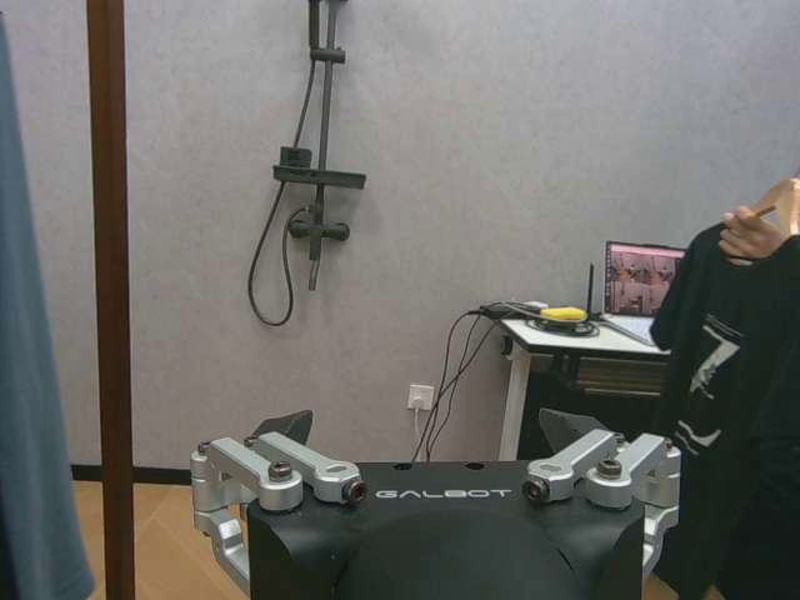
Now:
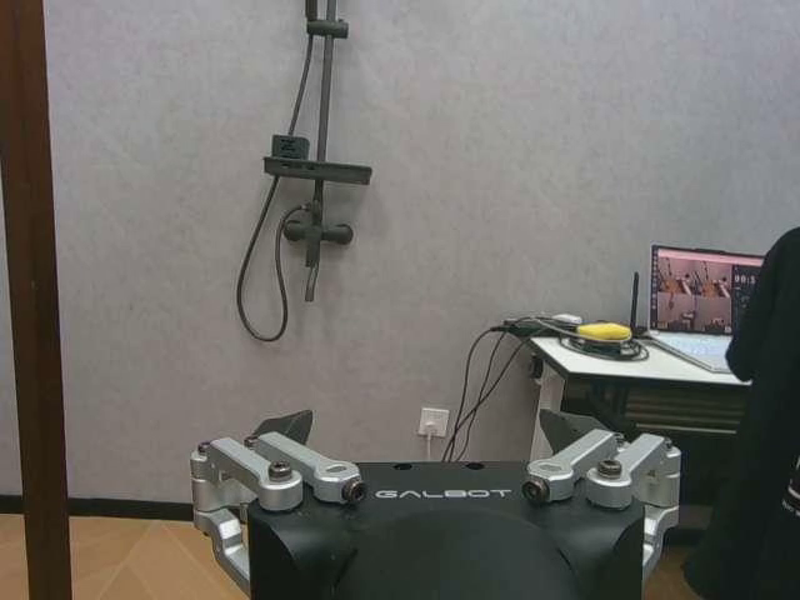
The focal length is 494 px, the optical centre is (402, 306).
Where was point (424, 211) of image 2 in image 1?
[411, 212]
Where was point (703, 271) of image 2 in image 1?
[650, 264]
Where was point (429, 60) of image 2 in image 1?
[415, 82]
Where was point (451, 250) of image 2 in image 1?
[435, 246]
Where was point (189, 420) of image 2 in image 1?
[205, 396]
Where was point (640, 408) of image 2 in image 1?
[591, 376]
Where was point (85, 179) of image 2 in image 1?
hidden
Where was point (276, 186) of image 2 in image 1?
[283, 191]
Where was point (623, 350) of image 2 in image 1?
[577, 328]
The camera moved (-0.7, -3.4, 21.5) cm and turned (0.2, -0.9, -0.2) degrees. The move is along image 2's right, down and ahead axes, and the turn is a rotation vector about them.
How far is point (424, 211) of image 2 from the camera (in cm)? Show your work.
Match in image 1: (411, 212)
Lens distortion: small
With the camera's turn undone = (411, 212) rotated by (-0.2, 0.9, 0.2) degrees = (419, 214)
Parallax in x = 419 - 424 = -5 px, too small to triangulate
Estimated depth ~ 141.9 cm
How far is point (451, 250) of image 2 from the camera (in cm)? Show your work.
Match in image 1: (435, 246)
Lens distortion: small
With the camera's turn undone = (435, 246) rotated by (-0.2, 0.9, 0.2) degrees = (443, 248)
Parallax in x = 443 - 451 = -8 px, too small to triangulate
Estimated depth ~ 144.3 cm
